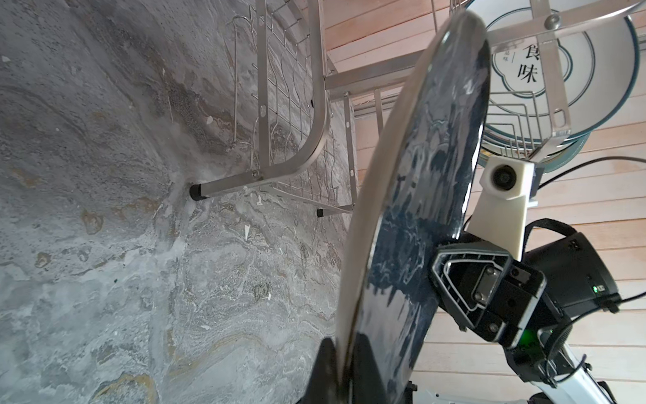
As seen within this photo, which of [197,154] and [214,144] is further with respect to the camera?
[214,144]

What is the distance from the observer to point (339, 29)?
2.297 feet

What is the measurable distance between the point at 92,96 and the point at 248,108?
19.4cm

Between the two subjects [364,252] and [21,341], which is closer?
[364,252]

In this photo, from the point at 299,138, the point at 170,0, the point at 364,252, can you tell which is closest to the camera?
the point at 364,252

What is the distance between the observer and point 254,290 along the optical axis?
1.208ft

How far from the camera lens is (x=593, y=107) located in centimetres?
28.4

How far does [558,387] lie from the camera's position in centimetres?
31.1

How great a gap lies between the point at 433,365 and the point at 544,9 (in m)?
0.835

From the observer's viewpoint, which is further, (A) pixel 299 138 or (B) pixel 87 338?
(A) pixel 299 138

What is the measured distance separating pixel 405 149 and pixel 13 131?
0.234 m

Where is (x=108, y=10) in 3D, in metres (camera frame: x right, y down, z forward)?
(-0.173, -0.147, 0.236)

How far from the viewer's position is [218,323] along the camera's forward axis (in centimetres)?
30.8

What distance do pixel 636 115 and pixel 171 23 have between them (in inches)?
43.35

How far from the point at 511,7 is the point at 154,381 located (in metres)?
0.515

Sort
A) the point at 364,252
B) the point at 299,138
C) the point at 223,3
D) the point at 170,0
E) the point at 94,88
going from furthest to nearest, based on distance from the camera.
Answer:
the point at 299,138 → the point at 223,3 → the point at 170,0 → the point at 94,88 → the point at 364,252

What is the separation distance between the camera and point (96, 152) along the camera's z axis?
0.219 meters

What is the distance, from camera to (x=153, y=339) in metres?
0.244

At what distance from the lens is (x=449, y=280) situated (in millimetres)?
212

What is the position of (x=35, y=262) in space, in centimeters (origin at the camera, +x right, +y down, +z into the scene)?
(-17.3, 3.3, 18.3)

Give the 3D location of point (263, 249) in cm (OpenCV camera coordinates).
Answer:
(-8.0, 6.0, 39.3)

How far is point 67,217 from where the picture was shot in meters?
0.199

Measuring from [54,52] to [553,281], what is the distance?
1.445ft
